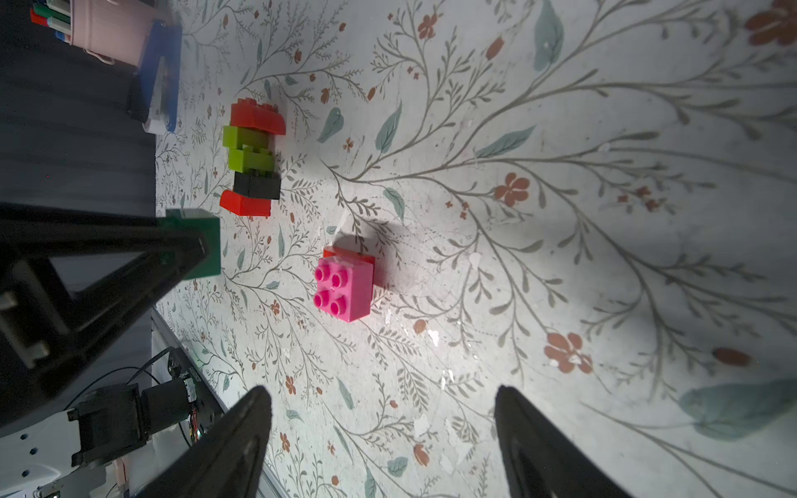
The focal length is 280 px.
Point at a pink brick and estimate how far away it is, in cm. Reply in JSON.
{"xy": [344, 275], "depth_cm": 16.6}
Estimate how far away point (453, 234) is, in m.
0.164
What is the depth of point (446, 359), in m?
0.170
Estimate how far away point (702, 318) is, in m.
0.102
